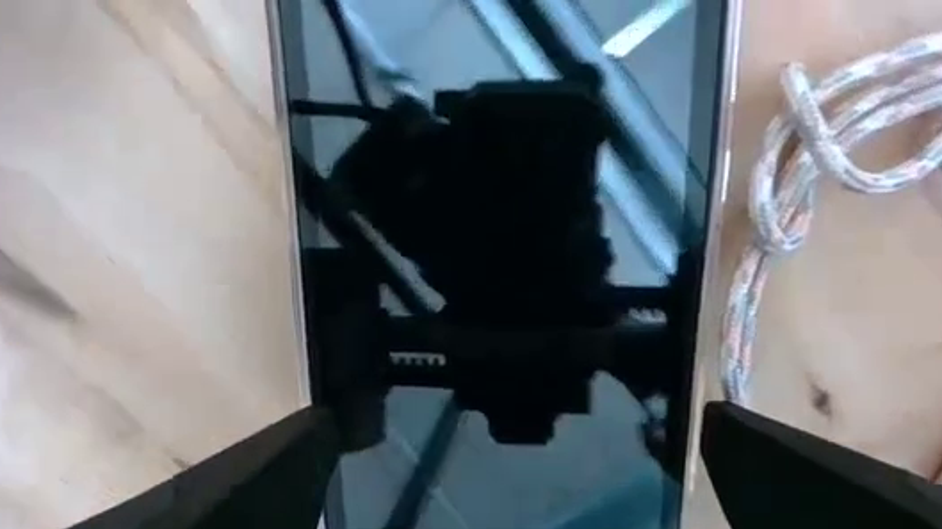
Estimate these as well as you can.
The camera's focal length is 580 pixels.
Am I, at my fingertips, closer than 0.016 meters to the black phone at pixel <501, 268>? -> nope
